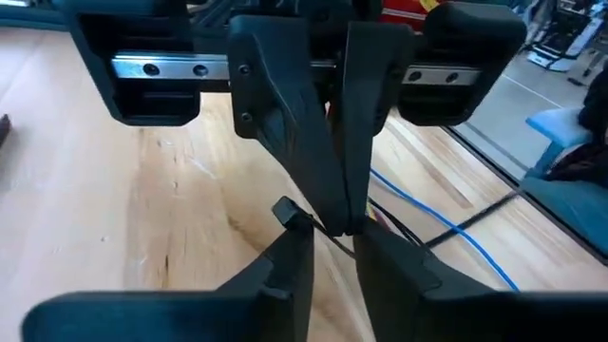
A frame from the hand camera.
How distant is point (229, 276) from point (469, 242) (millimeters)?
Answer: 160 millimeters.
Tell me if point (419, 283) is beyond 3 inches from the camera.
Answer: No.
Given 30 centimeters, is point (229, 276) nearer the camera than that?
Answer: Yes.
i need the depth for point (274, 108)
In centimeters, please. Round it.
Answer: 12 centimeters.
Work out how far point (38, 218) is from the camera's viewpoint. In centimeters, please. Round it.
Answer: 16 centimeters.
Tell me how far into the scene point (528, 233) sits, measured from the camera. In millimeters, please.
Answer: 230 millimeters.
